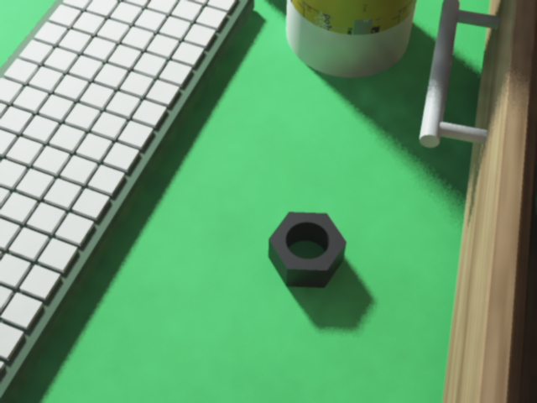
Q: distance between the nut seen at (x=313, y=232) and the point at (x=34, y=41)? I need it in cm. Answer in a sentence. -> The 3D distance between the nut seen at (x=313, y=232) and the point at (x=34, y=41) comes to 23.8 cm.
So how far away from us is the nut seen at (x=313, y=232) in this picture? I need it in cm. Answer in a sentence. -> The range from the camera to the nut seen at (x=313, y=232) is 48.8 cm.
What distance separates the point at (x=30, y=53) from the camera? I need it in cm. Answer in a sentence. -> The point at (x=30, y=53) has a depth from the camera of 55.9 cm.
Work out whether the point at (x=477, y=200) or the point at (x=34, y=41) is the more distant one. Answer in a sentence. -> As for the point at (x=477, y=200) and the point at (x=34, y=41), the farther away is the point at (x=34, y=41).
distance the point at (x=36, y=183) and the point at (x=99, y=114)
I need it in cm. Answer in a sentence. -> Taking depth into account, the point at (x=36, y=183) and the point at (x=99, y=114) are 6.4 cm apart.
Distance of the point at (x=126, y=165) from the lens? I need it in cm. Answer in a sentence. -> Relative to the camera, the point at (x=126, y=165) sits at a depth of 50.6 cm.
